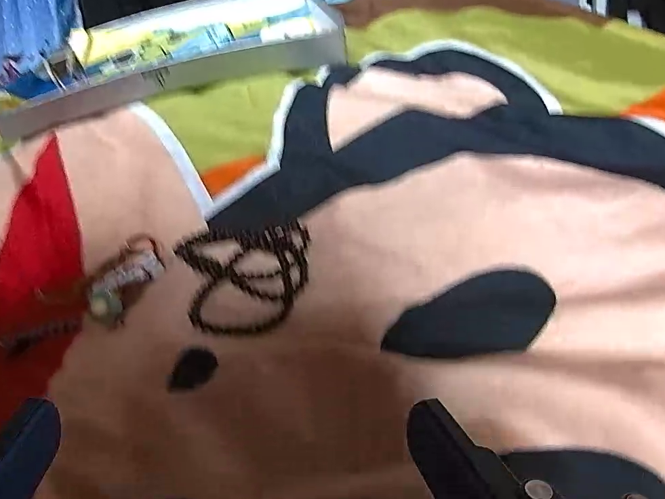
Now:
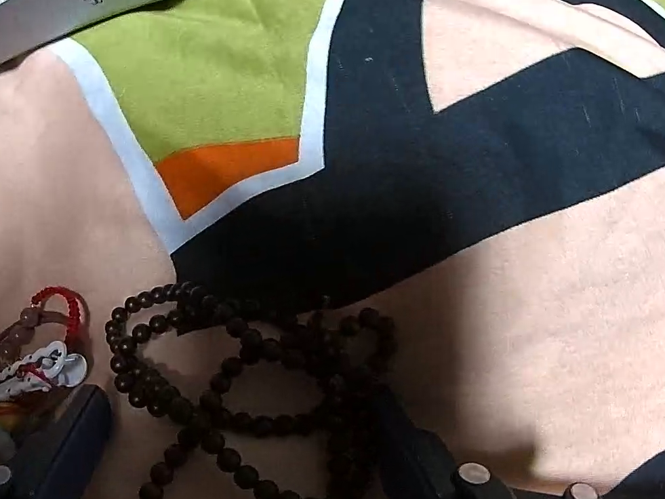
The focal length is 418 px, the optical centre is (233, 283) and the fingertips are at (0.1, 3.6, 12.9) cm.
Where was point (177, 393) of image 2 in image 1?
[215, 262]
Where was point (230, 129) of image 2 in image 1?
[235, 157]
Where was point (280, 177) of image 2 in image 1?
[259, 176]
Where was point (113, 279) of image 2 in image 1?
[174, 231]
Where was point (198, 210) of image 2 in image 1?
[220, 196]
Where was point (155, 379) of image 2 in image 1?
[203, 259]
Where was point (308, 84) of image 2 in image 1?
[273, 135]
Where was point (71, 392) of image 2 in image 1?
[156, 279]
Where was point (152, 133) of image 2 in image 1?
[196, 157]
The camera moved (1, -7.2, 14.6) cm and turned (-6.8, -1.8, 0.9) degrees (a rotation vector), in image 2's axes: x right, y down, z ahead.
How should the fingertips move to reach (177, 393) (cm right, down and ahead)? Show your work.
Match in image 1: (215, 262)
Lens distortion: small
With the camera's turn undone = (215, 262) rotated by (6.8, 1.8, -0.9) degrees = (227, 212)
Shift in y = 212 − 393 = -181 px
Pixels from centre = 212 − 283 = -71 px
Depth = (focal length × move down − pixels from centre × move ahead) ÷ shift = (418 × (-7.2) − (-71) × 14.6) ÷ (-181) = (-3009.6 − (-1036.6)) ÷ (-181) = -1973 ÷ (-181) = 10.9 cm
Right of the camera = (x − centre x) × depth ÷ focal length = (177 − 233) × 10.9 ÷ 418 = -1.5 cm
Down from the camera = (y − centre y) × depth ÷ focal length = (393 − 283) × 10.9 ÷ 418 = 2.9 cm
Offset = (right, down, depth) − fingertips = (-1.5, 2.9, 10.9) − (0.1, 3.6, 12.9) = (-1.6, -0.7, -2.0) cm
Between the fingers? maybe
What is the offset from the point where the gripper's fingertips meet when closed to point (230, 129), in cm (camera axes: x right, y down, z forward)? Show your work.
Match in image 1: (235, 157)
Lens distortion: too large to triangulate
Depth by eye ≈ 13.1 cm
Right of the camera ≈ -0.1 cm
Down from the camera ≈ -5.0 cm
Offset = (right, down, depth) − fingertips = (-0.1, -5.0, 13.1) − (0.1, 3.6, 12.9) = (-0.2, -8.6, 0.2) cm
Between the fingers? no
